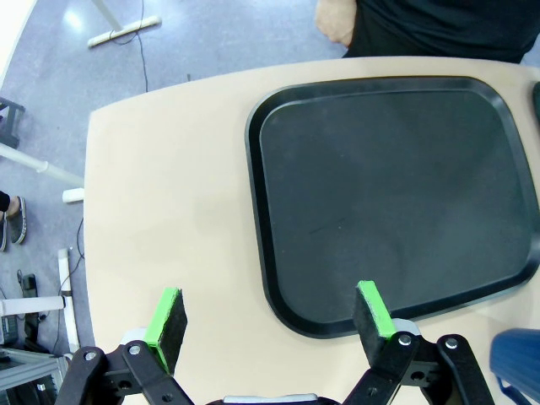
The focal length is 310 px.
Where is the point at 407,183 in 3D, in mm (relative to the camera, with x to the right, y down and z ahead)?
(148, -26, 301)

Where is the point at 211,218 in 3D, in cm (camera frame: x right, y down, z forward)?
(-6.1, 1.0, 31.7)

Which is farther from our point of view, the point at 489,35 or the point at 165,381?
the point at 489,35

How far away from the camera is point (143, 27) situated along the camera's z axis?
4.747 ft

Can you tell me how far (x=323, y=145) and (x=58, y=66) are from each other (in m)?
2.033

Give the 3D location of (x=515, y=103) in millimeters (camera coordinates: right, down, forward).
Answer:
(348, -148, 310)

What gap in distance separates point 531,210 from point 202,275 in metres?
0.401

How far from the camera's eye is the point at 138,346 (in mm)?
86

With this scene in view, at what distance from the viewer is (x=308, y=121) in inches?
12.69

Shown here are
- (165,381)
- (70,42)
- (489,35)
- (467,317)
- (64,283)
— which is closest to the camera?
(165,381)

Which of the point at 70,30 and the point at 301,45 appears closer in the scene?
the point at 301,45

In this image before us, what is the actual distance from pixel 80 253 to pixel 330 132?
132.7 cm

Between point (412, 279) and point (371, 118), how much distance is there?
0.179 meters

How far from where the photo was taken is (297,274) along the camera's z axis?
0.295 metres

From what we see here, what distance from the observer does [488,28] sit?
299 mm

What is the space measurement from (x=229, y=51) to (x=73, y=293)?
138.0 cm

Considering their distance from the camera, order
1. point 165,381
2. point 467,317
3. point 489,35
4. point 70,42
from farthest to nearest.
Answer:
point 70,42 > point 489,35 > point 467,317 > point 165,381

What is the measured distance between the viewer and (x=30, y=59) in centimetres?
155.7

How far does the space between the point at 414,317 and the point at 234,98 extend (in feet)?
1.016

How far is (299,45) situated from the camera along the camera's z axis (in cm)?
132.1

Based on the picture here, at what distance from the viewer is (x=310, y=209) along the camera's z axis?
30.5 cm

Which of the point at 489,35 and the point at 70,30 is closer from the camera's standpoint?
the point at 489,35

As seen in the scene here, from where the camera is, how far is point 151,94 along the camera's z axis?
13.85 inches
